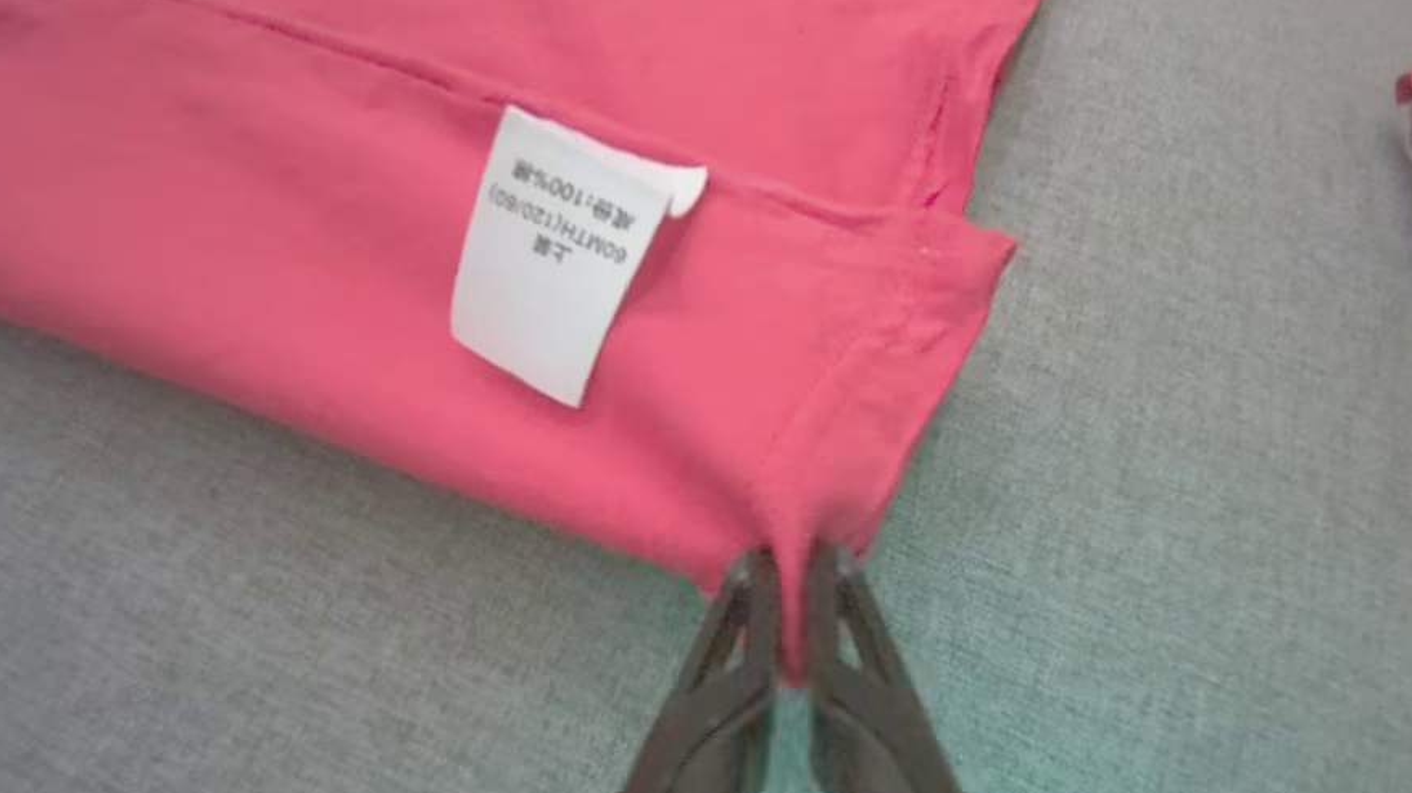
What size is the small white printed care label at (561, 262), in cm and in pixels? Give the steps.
Physical size ≈ 3.9 cm
Endpoints: (521, 380), (602, 146)
Size in pixels = √((602 - 521)² + (380 - 146)²) = 248 px
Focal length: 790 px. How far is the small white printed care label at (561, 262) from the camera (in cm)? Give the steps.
Distance from the camera = focal length · physical size / size in pixels = 790 · 3.9 / 248 = 12.4 cm
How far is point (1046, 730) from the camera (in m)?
0.129
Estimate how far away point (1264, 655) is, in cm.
13.8
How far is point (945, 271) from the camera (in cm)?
13.7
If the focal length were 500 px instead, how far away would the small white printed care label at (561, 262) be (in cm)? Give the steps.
Distance from the camera = focal length · physical size / size in pixels = 500 · 3.9 / 248 = 7.9 cm
